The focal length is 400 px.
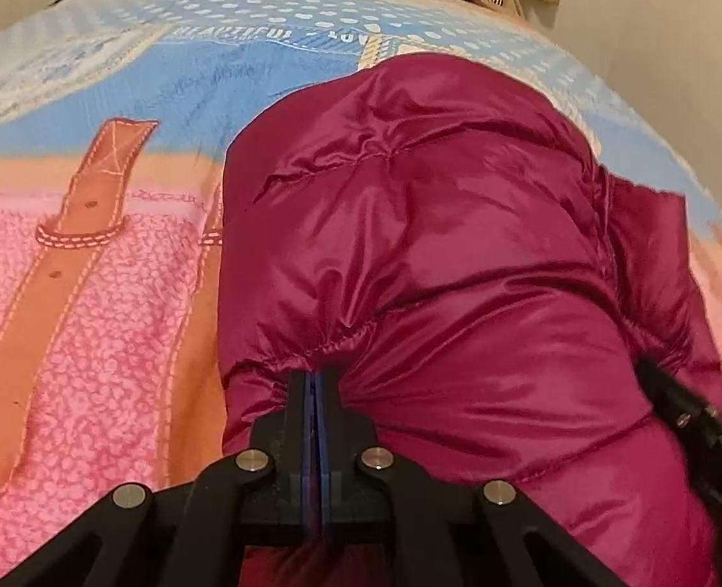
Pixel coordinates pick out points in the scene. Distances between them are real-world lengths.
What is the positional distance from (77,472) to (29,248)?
141 mm

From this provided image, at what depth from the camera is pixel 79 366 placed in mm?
137

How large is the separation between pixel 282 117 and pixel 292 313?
8.9cm

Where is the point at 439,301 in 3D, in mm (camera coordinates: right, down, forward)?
(23, 2, 113)

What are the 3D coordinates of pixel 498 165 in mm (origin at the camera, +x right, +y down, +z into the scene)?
(51, -45, 133)

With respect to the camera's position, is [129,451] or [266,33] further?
[266,33]

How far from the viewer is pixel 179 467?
0.125 m

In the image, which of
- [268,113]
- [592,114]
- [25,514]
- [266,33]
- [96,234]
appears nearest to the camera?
[25,514]

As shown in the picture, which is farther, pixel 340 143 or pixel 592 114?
pixel 592 114

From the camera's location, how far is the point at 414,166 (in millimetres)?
134

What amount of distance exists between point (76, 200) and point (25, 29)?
2.587ft

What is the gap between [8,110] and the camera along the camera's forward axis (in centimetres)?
25.4

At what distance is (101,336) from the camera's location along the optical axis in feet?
0.489

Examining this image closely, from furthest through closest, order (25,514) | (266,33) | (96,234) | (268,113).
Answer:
1. (266,33)
2. (96,234)
3. (268,113)
4. (25,514)

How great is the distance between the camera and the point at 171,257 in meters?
0.186

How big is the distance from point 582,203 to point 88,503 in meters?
0.222

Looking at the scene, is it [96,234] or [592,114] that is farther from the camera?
[592,114]

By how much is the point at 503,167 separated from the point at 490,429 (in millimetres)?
90

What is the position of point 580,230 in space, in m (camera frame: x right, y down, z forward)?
(0.087, -0.023, 0.138)

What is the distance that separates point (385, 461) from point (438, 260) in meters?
0.062

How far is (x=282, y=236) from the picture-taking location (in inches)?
5.03

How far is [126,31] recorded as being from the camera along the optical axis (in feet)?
1.378

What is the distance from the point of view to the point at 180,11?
498 mm
